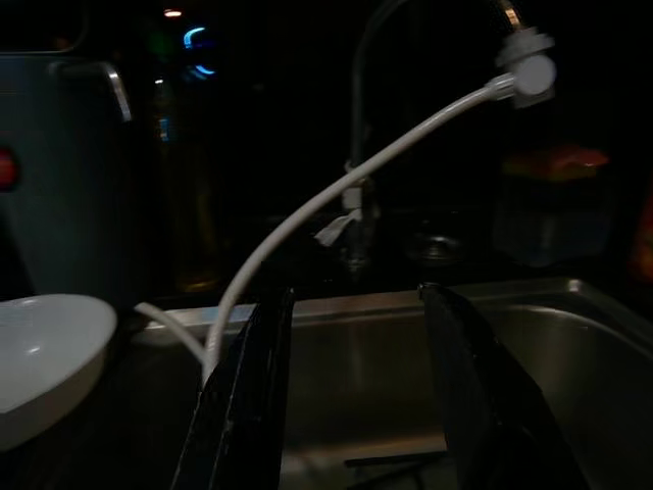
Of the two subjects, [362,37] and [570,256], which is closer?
[362,37]

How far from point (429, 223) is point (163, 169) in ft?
1.151

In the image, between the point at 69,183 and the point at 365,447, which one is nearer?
the point at 69,183

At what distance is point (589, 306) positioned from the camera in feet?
1.623

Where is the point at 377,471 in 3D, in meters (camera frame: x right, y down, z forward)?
(0.065, 0.296, 0.518)

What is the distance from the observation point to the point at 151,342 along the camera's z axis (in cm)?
45.8

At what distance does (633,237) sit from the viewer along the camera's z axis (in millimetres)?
515

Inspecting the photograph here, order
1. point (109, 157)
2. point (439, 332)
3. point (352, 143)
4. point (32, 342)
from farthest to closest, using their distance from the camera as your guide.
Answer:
point (352, 143), point (109, 157), point (32, 342), point (439, 332)

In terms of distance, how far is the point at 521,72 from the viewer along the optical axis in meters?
0.360

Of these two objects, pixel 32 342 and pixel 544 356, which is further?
pixel 544 356

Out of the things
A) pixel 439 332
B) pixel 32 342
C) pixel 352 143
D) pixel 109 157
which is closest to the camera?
pixel 439 332

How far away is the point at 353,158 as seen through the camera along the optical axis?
19.24 inches

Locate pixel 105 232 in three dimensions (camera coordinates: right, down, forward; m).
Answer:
(-0.219, -0.001, 0.422)

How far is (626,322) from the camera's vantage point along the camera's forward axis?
0.452 metres

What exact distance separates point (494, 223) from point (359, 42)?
300 millimetres

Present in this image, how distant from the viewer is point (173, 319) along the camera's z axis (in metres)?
0.472

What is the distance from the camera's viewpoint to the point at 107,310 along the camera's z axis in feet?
1.144

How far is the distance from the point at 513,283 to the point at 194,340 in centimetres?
39.2

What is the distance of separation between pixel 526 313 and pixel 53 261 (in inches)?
20.62

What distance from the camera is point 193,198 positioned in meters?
0.469

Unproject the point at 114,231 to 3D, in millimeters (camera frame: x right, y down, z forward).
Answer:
(-213, -2, 428)

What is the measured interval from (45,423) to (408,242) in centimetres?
43.8

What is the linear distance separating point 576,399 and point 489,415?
0.522m
